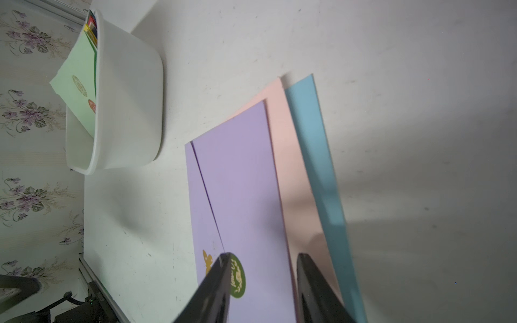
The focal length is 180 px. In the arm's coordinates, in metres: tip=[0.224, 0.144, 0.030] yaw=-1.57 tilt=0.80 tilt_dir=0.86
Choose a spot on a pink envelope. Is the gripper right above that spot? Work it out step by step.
Pink envelope: pixel (282, 139)
Going straight down, the gripper lands at: (286, 246)
Gap right in the image ≈ -0.003 m
Gap up in the image ≈ 0.064 m
Image right, in the arm's axes = (cos(yaw), sin(yaw)) = (cos(-1.57), sin(-1.57)) = (0.001, -1.000)
Image up, in the arm's axes = (-sin(yaw), cos(yaw)) = (1.000, 0.001)
Move = gap right * image right + gap up * image up = -0.003 * (0.001, -1.000) + 0.064 * (1.000, 0.001) = (0.064, 0.003) m
Goal = tip + move = (0.224, 0.144) + (0.064, 0.003) = (0.288, 0.147) m
Length of the move = sqrt(0.064^2 + 0.003^2) = 0.064 m
Lined up (within 0.02 m)? 0.064 >= 0.02, so no
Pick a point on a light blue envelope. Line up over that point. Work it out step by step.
Light blue envelope: pixel (311, 139)
Going straight down, the gripper lands at: (286, 246)
Gap right in the image ≈ 0.016 m
Gap up in the image ≈ 0.063 m
Image right, in the arm's axes = (cos(yaw), sin(yaw)) = (cos(-1.57), sin(-1.57)) = (0.001, -1.000)
Image up, in the arm's axes = (-sin(yaw), cos(yaw)) = (1.000, 0.001)
Move = gap right * image right + gap up * image up = 0.016 * (0.001, -1.000) + 0.063 * (1.000, 0.001) = (0.063, -0.016) m
Goal = tip + move = (0.224, 0.144) + (0.063, -0.016) = (0.287, 0.128) m
Length of the move = sqrt(0.063^2 + (-0.016)^2) = 0.065 m
Lined up before the move (within 0.02 m)? 0.065 >= 0.02, so no
